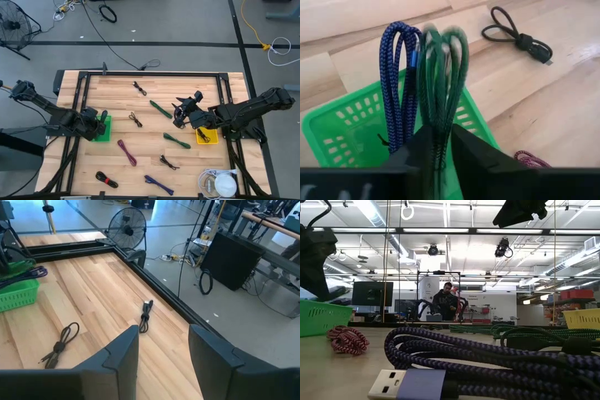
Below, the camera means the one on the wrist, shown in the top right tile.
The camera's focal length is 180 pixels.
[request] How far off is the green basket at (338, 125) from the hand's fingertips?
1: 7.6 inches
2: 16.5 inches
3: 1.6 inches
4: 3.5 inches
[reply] 4: 3.5 inches
